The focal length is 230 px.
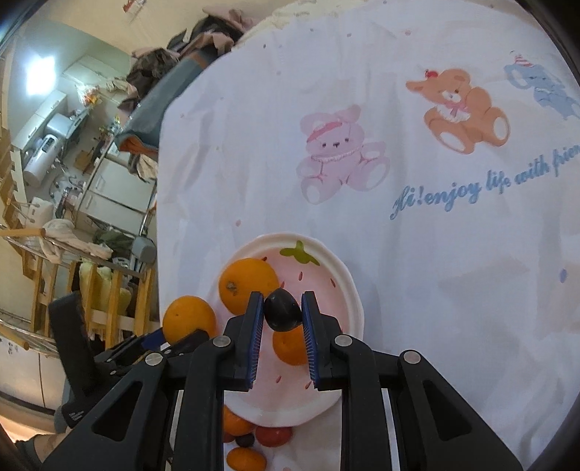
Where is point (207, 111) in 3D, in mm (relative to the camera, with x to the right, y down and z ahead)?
(-185, -283, 434)

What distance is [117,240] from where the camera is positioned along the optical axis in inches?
69.51

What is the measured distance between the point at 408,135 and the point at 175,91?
588 mm

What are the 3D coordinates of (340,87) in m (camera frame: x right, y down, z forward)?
(0.076, -0.220, 0.279)

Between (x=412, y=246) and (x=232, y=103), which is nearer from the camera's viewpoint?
(x=412, y=246)

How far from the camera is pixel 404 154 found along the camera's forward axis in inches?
7.38

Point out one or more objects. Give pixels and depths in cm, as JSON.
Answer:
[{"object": "small dark fruit", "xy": [282, 309], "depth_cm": 10.9}, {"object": "red fruit", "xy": [274, 436], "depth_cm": 14.8}]

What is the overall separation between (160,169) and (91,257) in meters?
1.101

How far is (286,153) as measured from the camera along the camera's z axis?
0.961 feet

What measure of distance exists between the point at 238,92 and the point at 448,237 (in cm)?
49.2

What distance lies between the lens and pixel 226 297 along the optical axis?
20.5cm

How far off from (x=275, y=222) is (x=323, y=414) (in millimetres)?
210

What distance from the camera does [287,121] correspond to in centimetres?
31.3

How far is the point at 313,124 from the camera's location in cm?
28.5

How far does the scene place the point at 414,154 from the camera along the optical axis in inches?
7.06

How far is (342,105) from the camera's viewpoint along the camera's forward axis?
0.266m

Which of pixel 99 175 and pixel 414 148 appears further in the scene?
pixel 99 175

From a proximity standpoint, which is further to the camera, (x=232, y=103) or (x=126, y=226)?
(x=126, y=226)
